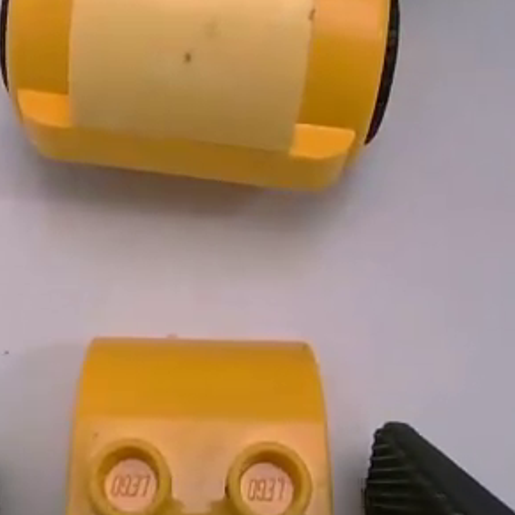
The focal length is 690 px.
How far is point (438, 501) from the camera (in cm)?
7.0
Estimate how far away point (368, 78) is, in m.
0.101
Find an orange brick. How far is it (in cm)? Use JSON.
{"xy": [200, 404], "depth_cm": 8.5}
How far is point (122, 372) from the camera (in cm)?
8.9
